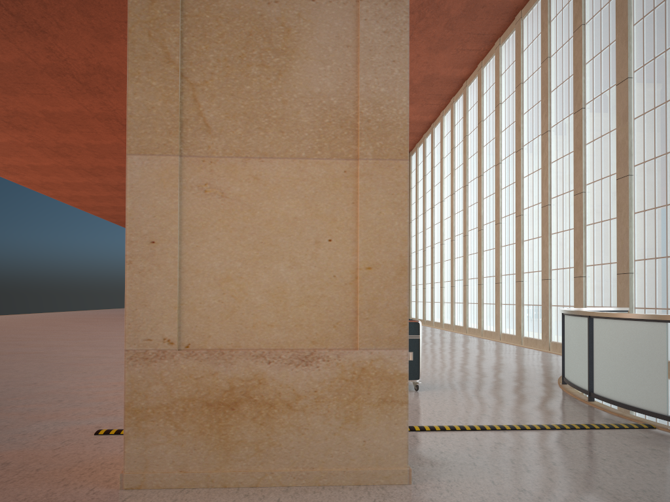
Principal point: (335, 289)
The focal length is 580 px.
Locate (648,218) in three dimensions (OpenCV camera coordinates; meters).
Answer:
(10.67, -2.40, 19.73)

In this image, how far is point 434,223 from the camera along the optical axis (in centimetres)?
5017

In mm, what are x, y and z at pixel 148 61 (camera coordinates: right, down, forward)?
(-1980, -2418, 6158)

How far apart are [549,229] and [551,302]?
11.3 ft

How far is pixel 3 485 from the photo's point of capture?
20.2ft

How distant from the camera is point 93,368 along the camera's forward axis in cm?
1641

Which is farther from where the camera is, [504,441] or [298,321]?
[504,441]

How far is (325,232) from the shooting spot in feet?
20.6

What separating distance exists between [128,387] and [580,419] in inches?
287

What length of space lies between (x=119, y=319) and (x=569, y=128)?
4261 centimetres

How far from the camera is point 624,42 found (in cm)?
2094

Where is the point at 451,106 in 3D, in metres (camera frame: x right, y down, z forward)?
(8.95, -13.96, 44.35)

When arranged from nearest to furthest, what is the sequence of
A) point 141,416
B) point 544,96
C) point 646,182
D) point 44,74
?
point 141,416 → point 646,182 → point 544,96 → point 44,74

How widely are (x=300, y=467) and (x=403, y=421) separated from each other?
121 centimetres

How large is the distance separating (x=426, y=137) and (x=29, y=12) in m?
33.3

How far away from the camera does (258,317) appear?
20.4 feet

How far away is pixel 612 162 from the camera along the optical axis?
72.1 feet

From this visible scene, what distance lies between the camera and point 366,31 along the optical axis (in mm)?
6322

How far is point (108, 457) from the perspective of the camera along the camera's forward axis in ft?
23.9

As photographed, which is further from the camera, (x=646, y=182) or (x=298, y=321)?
(x=646, y=182)

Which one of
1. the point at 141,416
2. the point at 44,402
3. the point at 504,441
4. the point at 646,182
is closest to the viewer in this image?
the point at 141,416

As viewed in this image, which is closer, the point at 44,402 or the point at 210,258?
the point at 210,258

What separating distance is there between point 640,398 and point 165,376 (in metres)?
7.70
